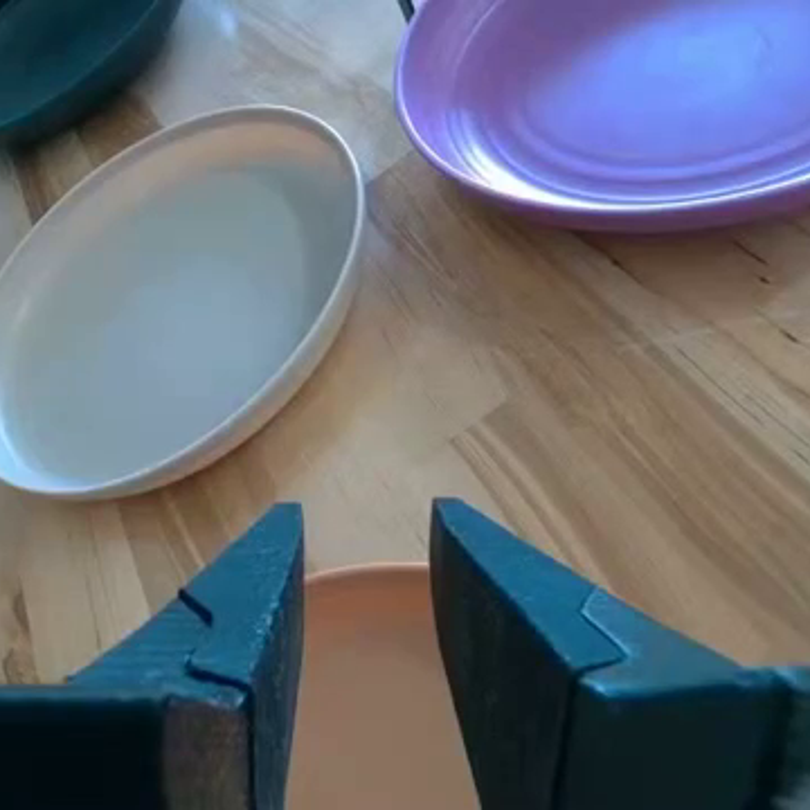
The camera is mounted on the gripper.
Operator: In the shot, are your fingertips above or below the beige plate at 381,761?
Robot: Above.
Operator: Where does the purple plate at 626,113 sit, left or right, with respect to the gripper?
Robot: Right.
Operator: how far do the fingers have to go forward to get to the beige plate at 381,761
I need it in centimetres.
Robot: Approximately 3.8 cm.
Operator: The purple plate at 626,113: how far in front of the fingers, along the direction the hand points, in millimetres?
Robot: Approximately 161 mm.
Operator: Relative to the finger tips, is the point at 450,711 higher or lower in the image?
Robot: Lower.
